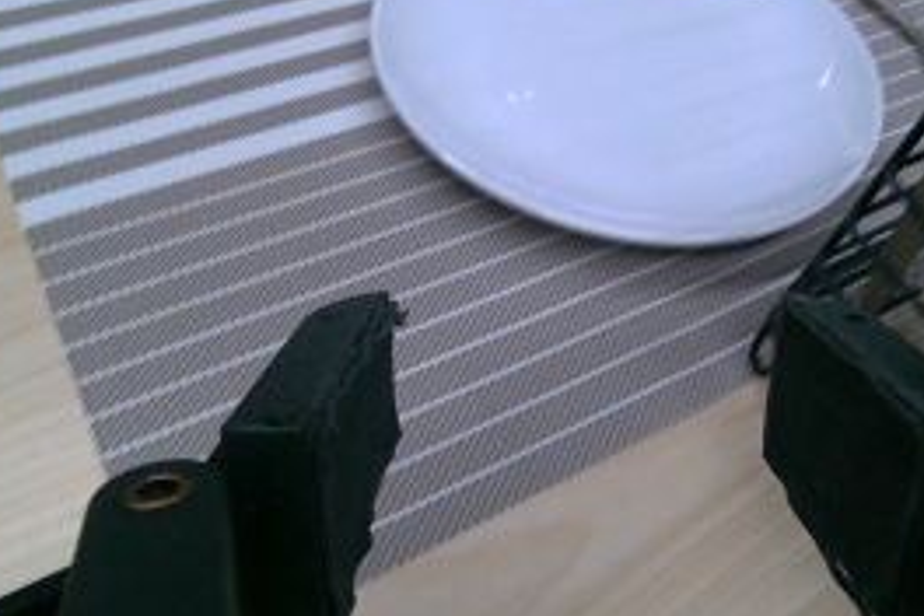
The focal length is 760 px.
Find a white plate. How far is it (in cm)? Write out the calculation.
Pixel: (628, 61)
Edges: (372, 8), (878, 134)
Size in pixels = √((878 - 372)² + (134 - 8)²) = 521 px
Physical size ≈ 19.8 cm
Depth = focal length · physical size / size in pixels = 760 · 19.8 / 521 = 28.9 cm
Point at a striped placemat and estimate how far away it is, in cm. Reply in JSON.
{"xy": [180, 120], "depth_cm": 27.3}
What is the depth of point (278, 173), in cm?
26.4
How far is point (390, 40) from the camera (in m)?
0.28
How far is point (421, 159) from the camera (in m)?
0.28
